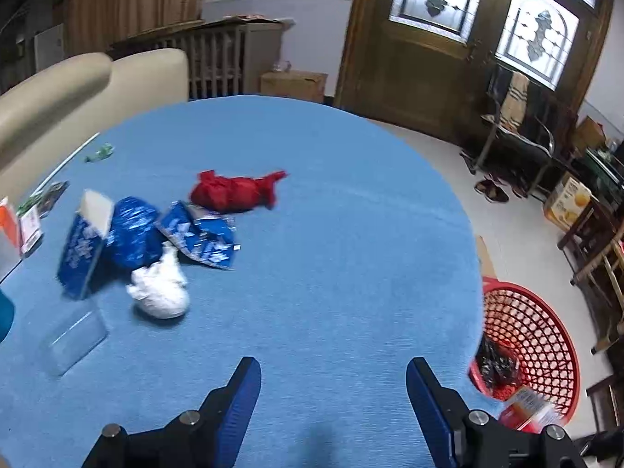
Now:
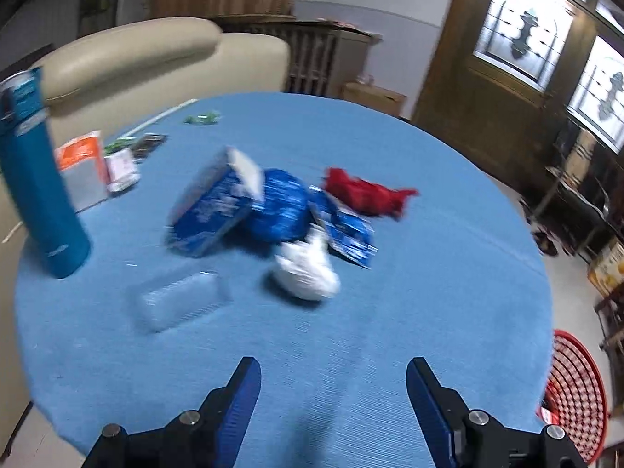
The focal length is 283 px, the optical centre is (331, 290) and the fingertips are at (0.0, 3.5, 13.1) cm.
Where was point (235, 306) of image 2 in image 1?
[114, 339]
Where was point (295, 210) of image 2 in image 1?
[144, 234]
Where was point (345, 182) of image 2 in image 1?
[206, 185]
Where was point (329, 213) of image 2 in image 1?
[189, 222]
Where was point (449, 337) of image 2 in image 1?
[327, 325]
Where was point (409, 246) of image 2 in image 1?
[283, 232]
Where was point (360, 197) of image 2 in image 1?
[221, 197]
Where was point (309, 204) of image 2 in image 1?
[157, 224]
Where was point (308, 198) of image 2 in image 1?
[156, 218]
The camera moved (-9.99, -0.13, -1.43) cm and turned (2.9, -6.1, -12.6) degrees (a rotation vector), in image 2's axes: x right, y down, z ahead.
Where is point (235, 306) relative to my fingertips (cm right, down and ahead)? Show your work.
Match in image 1: (114, 339)
Lens distortion: too large to triangulate
Depth by eye ≈ 22.9 cm
Right of the camera ≈ -8.1 cm
Down from the camera ≈ 1.4 cm
From the fingertips = (right, down, depth) - fingertips = (-8.1, 1.4, 22.9) - (0.0, 3.5, 13.1) = (-8.1, -2.1, 9.8) cm
Between the fingers? no
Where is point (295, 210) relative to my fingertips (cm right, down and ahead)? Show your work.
Match in image 1: (144, 234)
Lens distortion: too large to triangulate
Depth by eye ≈ 24.4 cm
Right of the camera ≈ -3.2 cm
Down from the camera ≈ -7.1 cm
From the fingertips = (right, down, depth) - fingertips = (-3.2, -7.1, 24.4) - (0.0, 3.5, 13.1) = (-3.2, -10.6, 11.3) cm
Between the fingers? no
